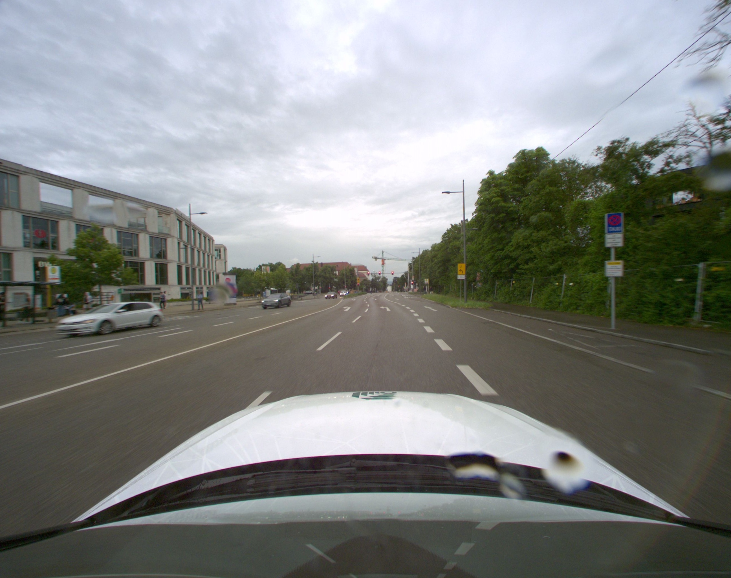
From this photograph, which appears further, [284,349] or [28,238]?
[28,238]

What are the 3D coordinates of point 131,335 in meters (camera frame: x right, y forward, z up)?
(-10.07, 11.53, -2.01)

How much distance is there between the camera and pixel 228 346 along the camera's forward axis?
25.3 feet

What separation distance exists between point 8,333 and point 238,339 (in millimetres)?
13947

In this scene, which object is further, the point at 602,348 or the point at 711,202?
the point at 711,202

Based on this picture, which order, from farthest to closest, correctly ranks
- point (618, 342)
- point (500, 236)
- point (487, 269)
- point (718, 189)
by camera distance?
point (487, 269)
point (500, 236)
point (718, 189)
point (618, 342)

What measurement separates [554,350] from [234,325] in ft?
44.8

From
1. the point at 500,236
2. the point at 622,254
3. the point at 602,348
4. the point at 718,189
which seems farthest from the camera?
the point at 500,236

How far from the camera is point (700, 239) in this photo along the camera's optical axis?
9.77 metres

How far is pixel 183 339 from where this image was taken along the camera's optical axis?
363 inches

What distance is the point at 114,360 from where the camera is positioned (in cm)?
646

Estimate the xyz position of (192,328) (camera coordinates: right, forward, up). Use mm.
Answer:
(-8481, 13044, -1922)

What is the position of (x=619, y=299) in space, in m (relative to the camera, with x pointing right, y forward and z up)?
(10.59, 11.65, -0.52)

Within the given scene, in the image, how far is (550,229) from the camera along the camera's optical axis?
763 inches

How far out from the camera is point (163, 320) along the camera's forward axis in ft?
51.0

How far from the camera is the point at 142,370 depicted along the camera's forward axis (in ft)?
17.6

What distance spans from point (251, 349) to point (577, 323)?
11.8 meters

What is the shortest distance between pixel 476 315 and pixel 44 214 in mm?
45139

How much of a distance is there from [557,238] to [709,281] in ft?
37.2

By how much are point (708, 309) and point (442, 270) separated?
139ft

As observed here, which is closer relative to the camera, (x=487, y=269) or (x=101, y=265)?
(x=101, y=265)

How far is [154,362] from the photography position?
595cm

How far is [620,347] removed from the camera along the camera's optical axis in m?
6.81
